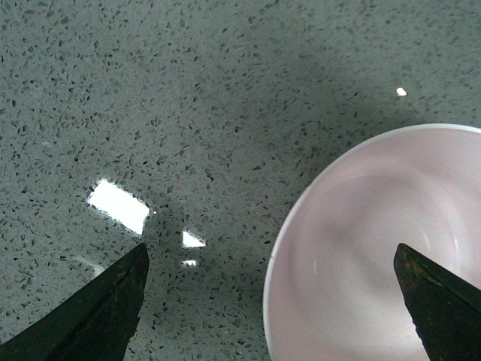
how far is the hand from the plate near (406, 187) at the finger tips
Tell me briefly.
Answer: It's 3.0 inches.
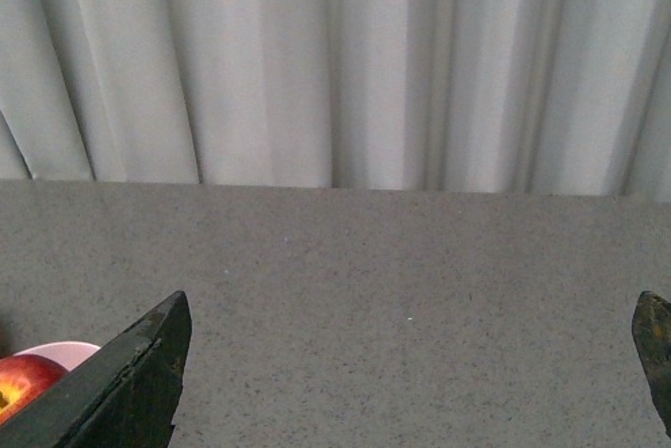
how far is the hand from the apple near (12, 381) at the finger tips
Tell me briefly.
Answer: It's 13.2 inches.
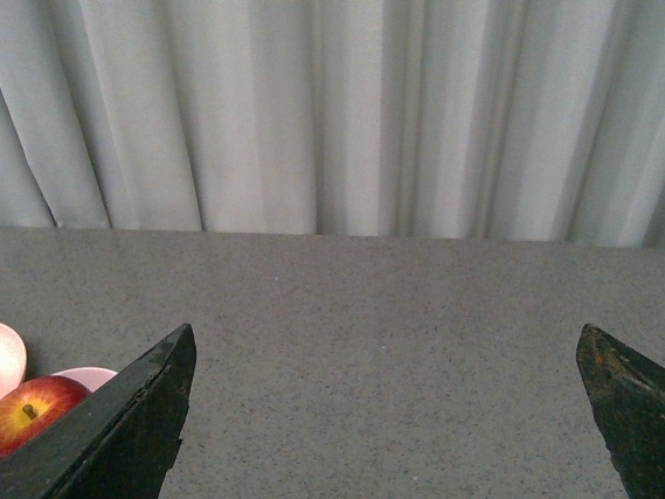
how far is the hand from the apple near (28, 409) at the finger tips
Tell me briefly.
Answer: It's 13.1 inches.
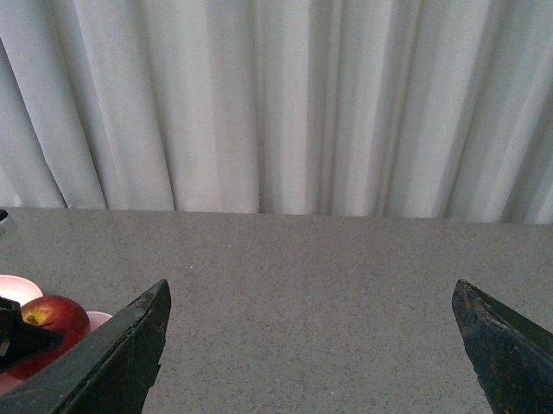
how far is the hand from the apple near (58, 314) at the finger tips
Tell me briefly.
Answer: It's 13.0 inches.
